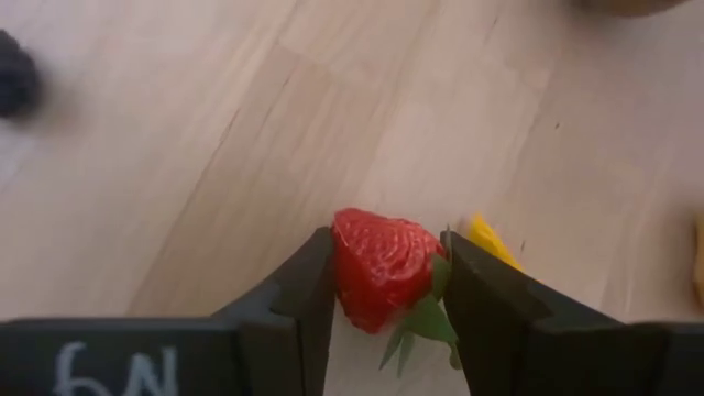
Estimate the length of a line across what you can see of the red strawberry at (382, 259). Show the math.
Actual size ~ 3.0 cm
Endpoints: (367, 331), (392, 219)
Size in the image = sqrt((392 - 367)**2 + (331 - 219)**2) = 115 px
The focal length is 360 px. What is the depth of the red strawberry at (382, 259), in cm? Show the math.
Depth = focal length * actual size / size in the image = 360 * 3.0 / 115 = 9.4 cm
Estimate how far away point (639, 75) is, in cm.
13.6
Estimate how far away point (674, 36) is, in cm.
14.0
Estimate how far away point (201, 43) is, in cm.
11.6
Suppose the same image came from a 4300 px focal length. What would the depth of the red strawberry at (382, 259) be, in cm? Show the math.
Depth = focal length * actual size / size in the image = 4300 * 3.0 / 115 = 112.2 cm
